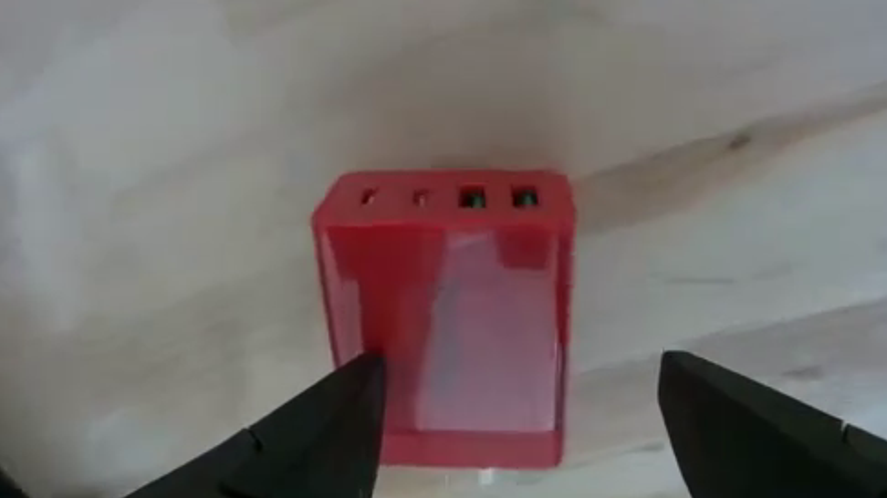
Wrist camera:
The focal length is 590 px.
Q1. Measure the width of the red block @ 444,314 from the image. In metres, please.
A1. 0.044 metres.

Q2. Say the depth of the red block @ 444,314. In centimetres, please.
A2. 10.6 centimetres.

